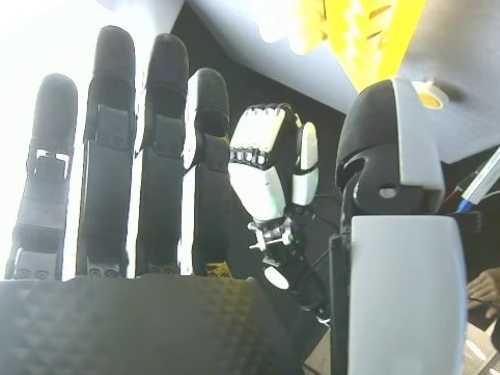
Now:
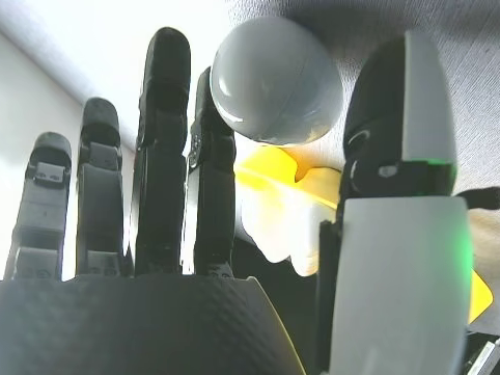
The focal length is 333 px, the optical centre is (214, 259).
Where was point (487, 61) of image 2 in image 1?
out of view
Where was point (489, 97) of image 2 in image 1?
out of view
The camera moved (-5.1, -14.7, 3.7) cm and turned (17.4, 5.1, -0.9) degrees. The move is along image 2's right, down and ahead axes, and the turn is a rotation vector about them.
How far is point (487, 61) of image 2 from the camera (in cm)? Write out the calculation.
In image 1: out of view, so can't triangulate
Depth by eye: about 10.2 cm
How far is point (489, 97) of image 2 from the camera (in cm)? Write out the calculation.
In image 1: out of view, so can't triangulate
Depth by eye: about 11.4 cm
